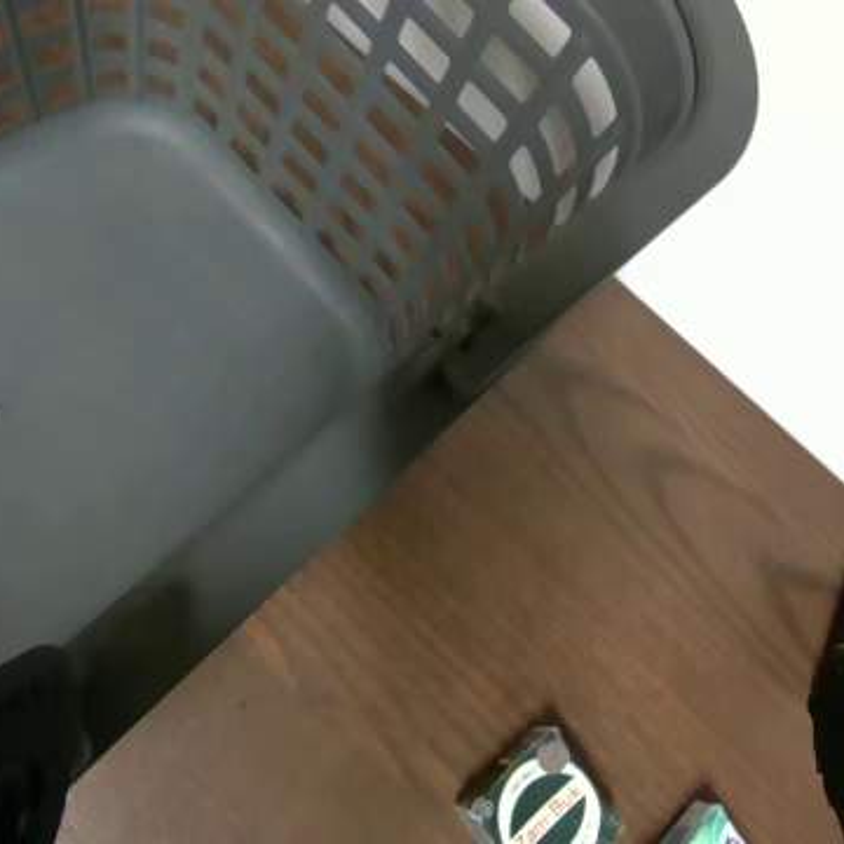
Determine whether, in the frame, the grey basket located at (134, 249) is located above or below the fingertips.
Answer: above
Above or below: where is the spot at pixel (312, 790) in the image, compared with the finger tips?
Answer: below
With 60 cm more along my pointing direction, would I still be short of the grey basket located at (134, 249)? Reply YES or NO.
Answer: NO
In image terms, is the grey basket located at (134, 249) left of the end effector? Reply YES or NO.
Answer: YES
